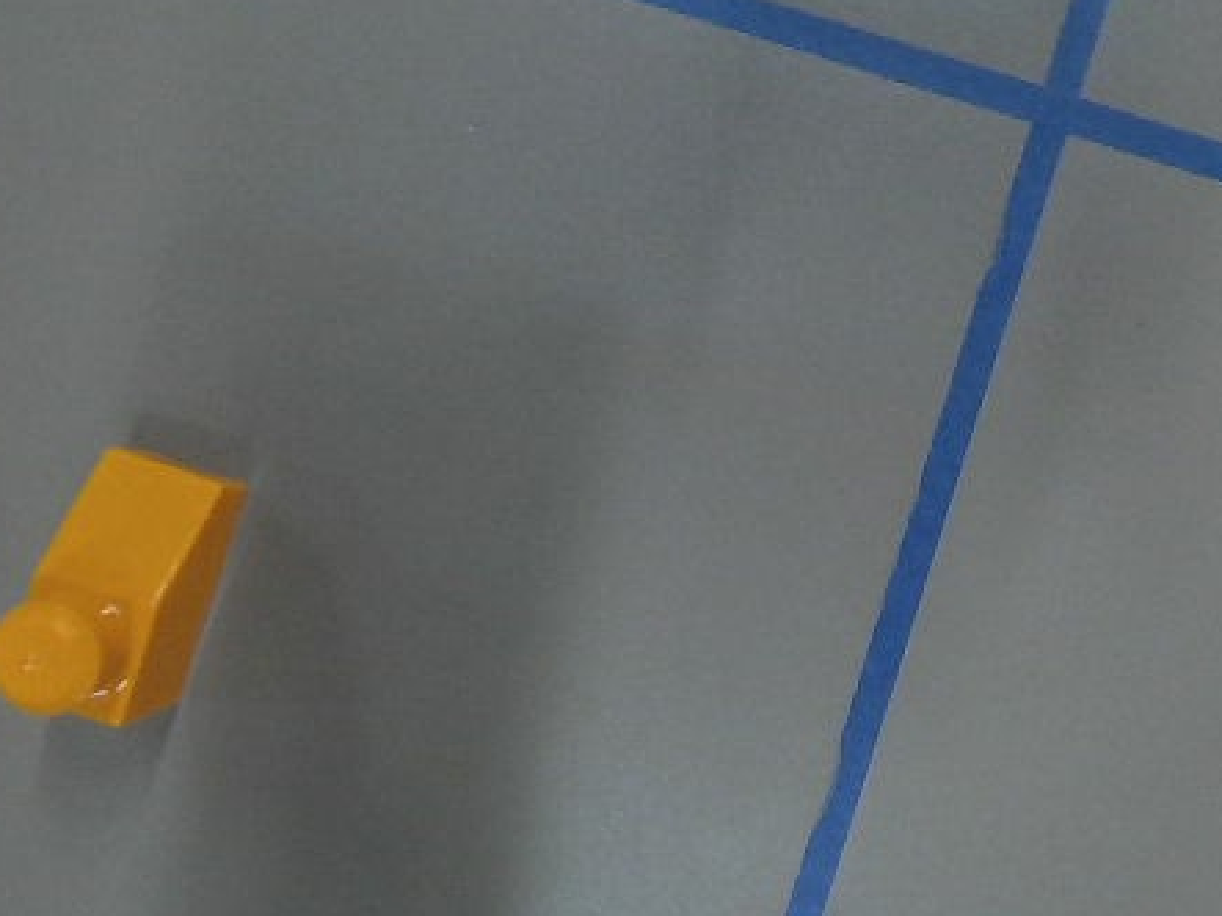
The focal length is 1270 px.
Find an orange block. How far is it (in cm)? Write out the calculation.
Pixel: (100, 635)
Edges: (71, 711), (156, 457)
Apparent span = √((156 − 71)² + (711 − 457)²) = 268 px
Real span ≈ 6.7 cm
Distance from the camera = focal length × real span ÷ apparent span = 1270 × 6.7 ÷ 268 = 31.8 cm
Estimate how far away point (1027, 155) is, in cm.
34.2
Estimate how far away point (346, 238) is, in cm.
33.9
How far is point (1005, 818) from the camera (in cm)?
35.6
